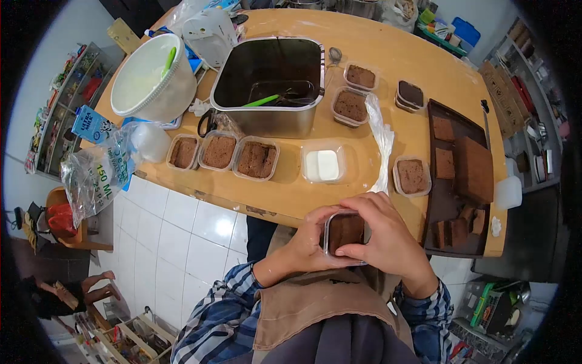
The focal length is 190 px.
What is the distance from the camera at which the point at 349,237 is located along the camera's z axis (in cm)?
25.6

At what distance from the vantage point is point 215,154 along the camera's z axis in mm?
335

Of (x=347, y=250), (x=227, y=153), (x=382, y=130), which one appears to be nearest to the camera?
(x=347, y=250)

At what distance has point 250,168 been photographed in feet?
1.064

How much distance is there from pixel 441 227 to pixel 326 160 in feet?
0.940

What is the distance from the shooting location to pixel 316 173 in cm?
34.6

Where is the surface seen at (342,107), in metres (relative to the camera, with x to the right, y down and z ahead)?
(0.098, -0.146, 0.330)

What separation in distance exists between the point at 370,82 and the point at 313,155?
0.212 meters

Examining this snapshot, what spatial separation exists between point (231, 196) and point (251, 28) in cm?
54.0

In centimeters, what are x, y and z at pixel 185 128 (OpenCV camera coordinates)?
(-26.2, -13.4, 39.3)

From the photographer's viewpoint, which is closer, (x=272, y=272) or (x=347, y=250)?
(x=347, y=250)

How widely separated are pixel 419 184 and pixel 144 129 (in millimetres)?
592

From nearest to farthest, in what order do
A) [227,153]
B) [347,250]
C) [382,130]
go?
1. [347,250]
2. [382,130]
3. [227,153]

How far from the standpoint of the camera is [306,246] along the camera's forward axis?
9.51 inches

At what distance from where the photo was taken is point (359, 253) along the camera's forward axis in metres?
0.214

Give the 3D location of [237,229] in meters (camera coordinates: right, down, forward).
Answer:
(-0.332, 0.283, 1.091)

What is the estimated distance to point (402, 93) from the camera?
321 millimetres

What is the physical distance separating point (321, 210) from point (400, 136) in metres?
0.276

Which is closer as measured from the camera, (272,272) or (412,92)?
(272,272)

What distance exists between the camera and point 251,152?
1.078 feet

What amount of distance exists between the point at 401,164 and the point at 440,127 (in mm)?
196

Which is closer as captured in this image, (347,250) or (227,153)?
(347,250)

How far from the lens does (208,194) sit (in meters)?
0.360
